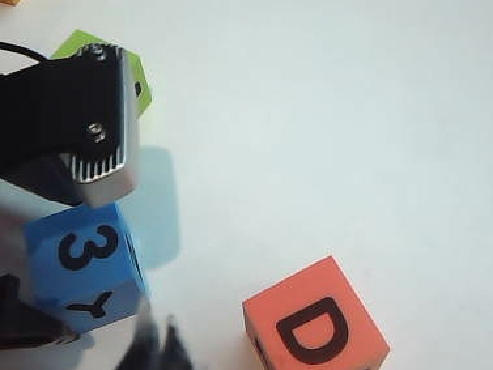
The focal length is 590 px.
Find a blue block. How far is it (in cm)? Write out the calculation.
Position in the image: (86, 280)
Edges: (65, 211), (98, 326)
Size in pixels = sqrt((98 - 65)^2 + (326 - 211)^2) = 120 px
Physical size: about 6.5 cm
Distance = focal length * physical size / size in pixels = 590 * 6.5 / 120 = 32.0 cm
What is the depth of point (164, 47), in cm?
45.0
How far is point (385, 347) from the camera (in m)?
0.271
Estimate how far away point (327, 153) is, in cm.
38.7
